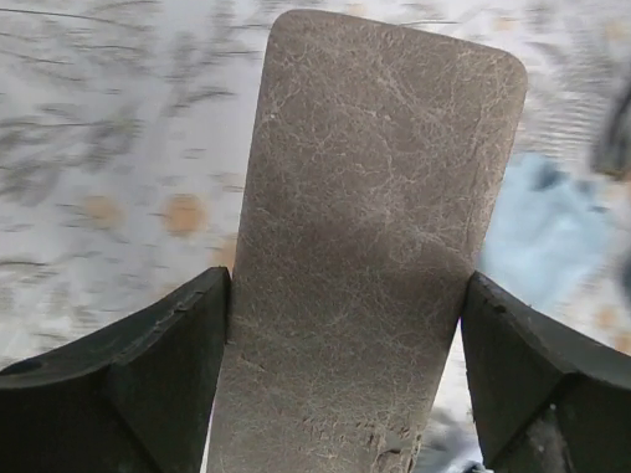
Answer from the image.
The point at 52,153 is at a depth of 22.3 cm.
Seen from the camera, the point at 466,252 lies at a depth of 12.5 cm.
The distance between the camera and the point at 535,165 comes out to 32.5 cm.
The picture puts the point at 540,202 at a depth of 32.7 cm.
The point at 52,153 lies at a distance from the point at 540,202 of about 29.5 cm.
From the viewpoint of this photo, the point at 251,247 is 13.1 cm away.
